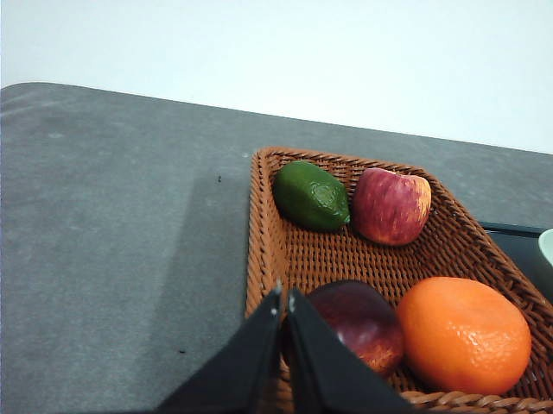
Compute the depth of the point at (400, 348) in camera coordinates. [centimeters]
21.5 centimeters
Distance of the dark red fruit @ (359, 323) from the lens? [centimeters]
20.7 centimeters
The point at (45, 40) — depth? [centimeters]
62.7 centimeters
